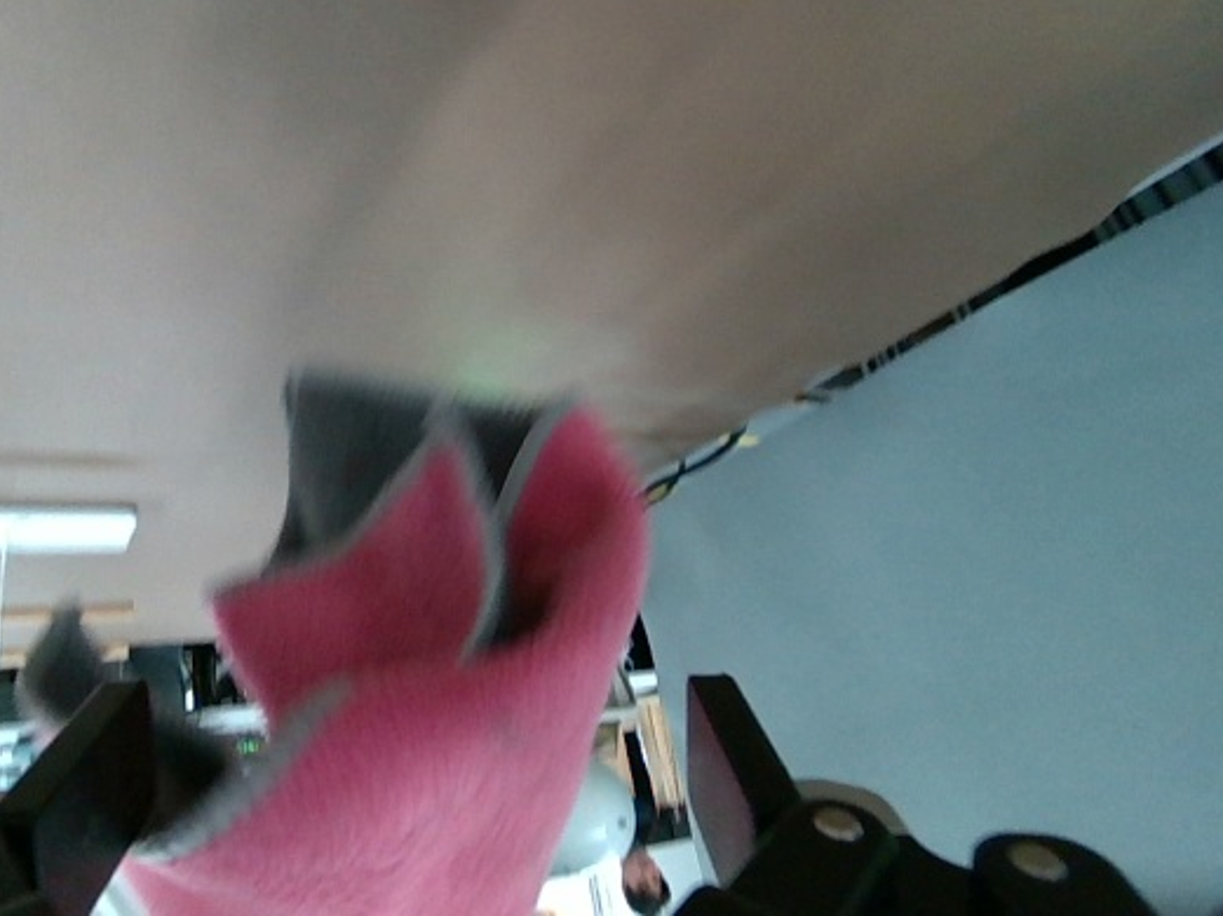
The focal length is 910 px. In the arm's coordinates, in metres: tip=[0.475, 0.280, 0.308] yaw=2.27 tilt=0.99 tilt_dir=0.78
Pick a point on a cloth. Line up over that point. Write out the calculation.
Cloth: at (430, 705)
Spot straight below the gripper: (422, 686)
Offset right in the image ≈ 0.001 m
Offset up in the image ≈ 0.011 m (measured parallel to the ground, though from here the point appears below the landing spot)
Image right, in the arm's axes = (cos(yaw), sin(yaw)) = (cos(2.27), sin(2.27)) = (-0.644, 0.765)
Image up, in the arm's axes = (-sin(yaw), cos(yaw)) = (-0.765, -0.644)
Move = offset right * image right + offset up * image up = 0.001 * (-0.644, 0.765) + 0.011 * (-0.765, -0.644) = (-0.009, -0.006) m
Target = tip + move = (0.475, 0.280) + (-0.009, -0.006) = (0.466, 0.274) m
Distance to move = sqrt((-0.009)^2 + (-0.006)^2) = 0.011 m
Lined up before moving (within 0.02 m)? 0.011 < 0.02, so yes
